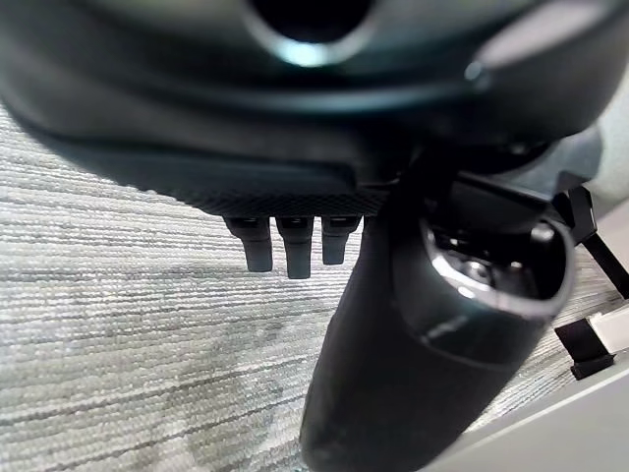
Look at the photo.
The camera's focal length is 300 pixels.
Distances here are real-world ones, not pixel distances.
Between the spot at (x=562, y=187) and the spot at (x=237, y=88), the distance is 2.4 in.
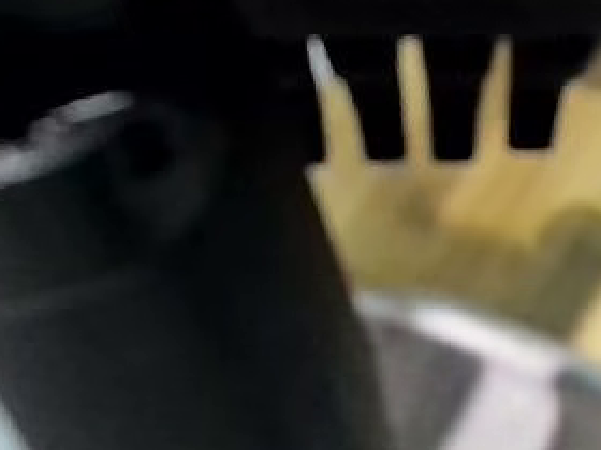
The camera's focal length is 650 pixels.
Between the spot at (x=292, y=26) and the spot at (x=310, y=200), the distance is 0.7 in.
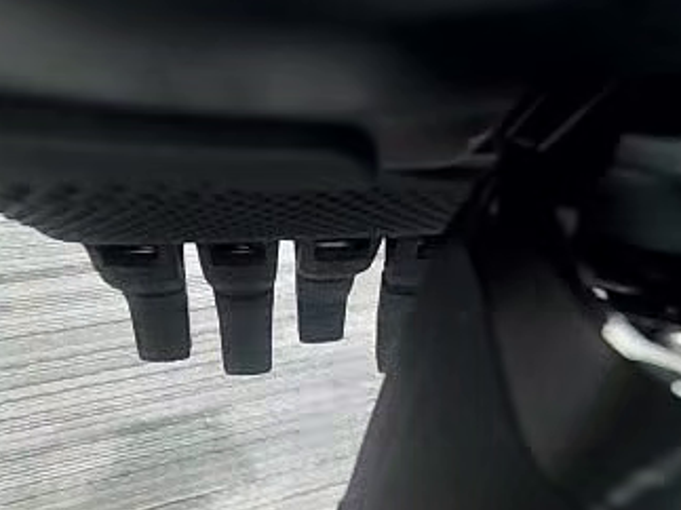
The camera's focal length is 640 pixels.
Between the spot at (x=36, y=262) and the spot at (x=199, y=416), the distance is 7.5 in.
